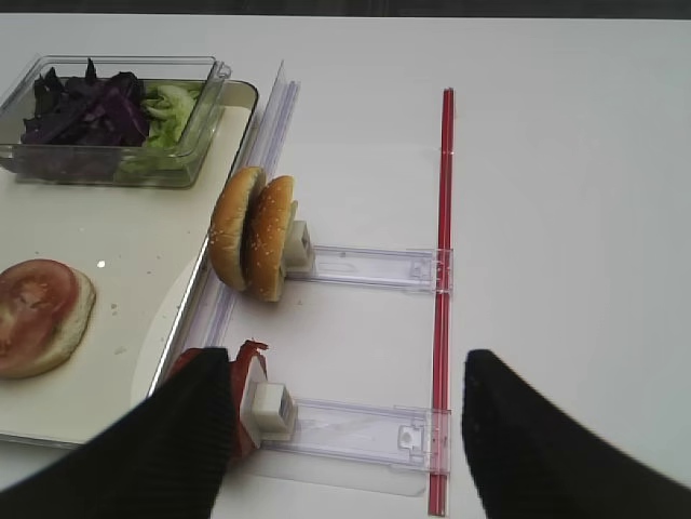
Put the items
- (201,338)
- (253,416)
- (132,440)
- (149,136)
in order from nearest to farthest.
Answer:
(132,440)
(253,416)
(201,338)
(149,136)

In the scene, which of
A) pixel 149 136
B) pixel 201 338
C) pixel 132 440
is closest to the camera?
pixel 132 440

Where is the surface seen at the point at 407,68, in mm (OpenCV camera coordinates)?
(59, -175, 531)

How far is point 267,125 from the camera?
500mm

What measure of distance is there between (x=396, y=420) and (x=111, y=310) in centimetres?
22.9

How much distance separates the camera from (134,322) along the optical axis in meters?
0.393

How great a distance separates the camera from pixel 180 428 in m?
0.088

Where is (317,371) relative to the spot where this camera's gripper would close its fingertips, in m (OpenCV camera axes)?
(-0.020, 0.061, 0.232)

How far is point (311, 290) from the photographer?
1.277 ft

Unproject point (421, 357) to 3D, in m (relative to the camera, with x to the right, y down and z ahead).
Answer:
(0.049, 0.076, 0.351)

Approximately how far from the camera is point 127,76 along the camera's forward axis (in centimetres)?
49.2

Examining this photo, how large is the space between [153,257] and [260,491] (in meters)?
0.205

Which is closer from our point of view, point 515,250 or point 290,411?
point 290,411

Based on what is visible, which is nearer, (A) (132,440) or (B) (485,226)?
(A) (132,440)

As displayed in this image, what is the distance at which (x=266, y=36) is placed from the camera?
586mm

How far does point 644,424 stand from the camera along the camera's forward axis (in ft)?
1.019

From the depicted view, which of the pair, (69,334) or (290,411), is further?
(69,334)

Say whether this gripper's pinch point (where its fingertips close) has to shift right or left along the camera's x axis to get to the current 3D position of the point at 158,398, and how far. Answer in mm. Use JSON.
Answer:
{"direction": "left", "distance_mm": 32}

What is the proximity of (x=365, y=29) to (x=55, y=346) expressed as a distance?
1.409ft

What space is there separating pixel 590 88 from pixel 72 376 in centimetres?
49.0

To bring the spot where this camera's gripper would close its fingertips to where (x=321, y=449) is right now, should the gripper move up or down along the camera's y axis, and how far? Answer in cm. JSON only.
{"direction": "down", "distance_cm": 10.1}

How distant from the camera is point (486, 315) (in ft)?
1.183

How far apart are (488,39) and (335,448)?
1.402 feet

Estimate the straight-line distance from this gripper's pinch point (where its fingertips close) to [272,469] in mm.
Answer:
231

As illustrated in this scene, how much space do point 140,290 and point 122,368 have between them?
0.062 m

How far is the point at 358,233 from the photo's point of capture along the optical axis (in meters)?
0.415

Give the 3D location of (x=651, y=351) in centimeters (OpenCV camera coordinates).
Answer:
(19.1, 6.8, 33.5)
